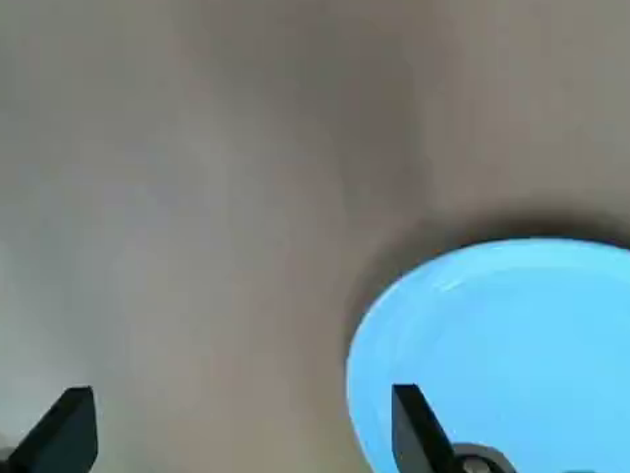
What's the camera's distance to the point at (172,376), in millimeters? 385
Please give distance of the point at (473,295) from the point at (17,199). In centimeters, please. 35.0
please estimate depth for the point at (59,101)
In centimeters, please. 33.4
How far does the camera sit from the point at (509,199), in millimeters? 228
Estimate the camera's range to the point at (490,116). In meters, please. 0.218
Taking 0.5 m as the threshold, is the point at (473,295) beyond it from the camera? No
